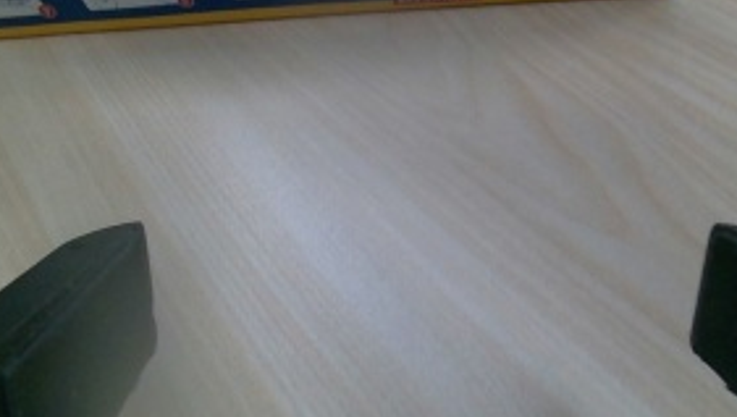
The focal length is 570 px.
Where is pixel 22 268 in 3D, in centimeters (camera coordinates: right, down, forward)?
(-10.3, 1.8, 16.8)

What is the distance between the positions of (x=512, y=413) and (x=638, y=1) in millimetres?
159

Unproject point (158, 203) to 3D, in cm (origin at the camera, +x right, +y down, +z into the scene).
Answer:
(-6.5, -0.2, 17.7)

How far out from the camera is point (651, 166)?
173mm

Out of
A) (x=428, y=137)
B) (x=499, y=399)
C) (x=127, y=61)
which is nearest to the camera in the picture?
(x=499, y=399)

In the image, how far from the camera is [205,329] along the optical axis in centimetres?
15.5

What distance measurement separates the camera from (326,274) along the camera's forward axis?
161 millimetres

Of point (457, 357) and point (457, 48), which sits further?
point (457, 48)

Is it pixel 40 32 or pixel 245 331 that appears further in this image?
pixel 40 32

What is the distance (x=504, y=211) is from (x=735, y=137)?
78 mm

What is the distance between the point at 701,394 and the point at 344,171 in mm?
113

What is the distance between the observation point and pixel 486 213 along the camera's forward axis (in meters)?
0.168

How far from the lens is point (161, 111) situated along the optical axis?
196 millimetres

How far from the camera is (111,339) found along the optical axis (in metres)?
0.079

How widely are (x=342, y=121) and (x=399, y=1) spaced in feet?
0.182

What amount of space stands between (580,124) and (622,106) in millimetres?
16

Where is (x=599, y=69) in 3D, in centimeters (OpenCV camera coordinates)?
(7.9, -4.8, 19.4)

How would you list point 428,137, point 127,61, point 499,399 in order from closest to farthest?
point 499,399, point 428,137, point 127,61

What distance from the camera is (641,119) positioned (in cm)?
18.2

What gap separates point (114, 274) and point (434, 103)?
13.3 centimetres

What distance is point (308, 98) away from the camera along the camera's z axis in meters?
0.195

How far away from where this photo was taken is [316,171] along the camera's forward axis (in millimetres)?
179

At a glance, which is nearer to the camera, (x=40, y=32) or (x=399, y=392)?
(x=399, y=392)
